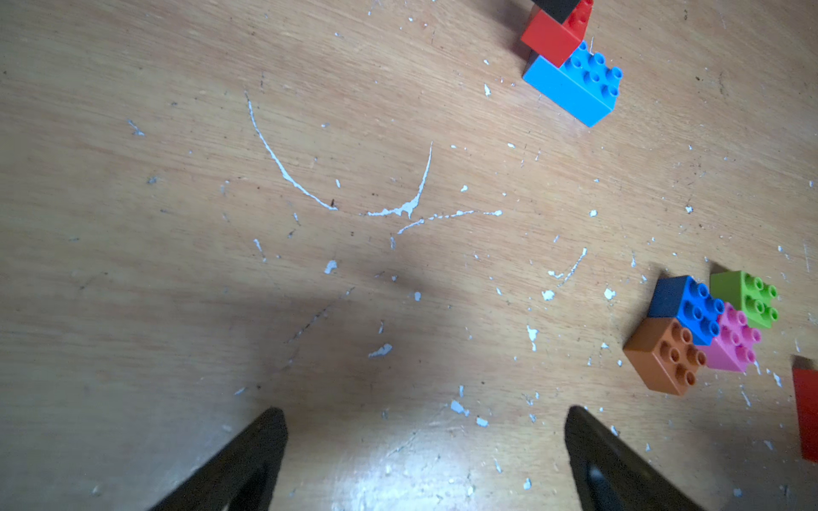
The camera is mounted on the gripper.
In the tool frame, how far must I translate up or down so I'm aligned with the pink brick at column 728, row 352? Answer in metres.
Down by 0.050 m.
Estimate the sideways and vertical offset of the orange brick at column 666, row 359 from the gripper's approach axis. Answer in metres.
Right by 0.147 m and down by 0.039 m.
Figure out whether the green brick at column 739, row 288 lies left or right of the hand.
Right.
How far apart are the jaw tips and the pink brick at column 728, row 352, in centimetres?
22.7 cm.
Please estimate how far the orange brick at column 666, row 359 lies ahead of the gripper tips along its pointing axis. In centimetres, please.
6.4 cm.
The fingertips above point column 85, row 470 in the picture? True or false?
True.
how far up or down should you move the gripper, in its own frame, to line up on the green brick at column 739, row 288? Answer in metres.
Down by 0.024 m.
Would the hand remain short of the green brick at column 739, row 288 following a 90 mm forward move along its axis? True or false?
True.
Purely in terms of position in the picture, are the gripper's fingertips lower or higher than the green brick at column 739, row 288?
Lower.
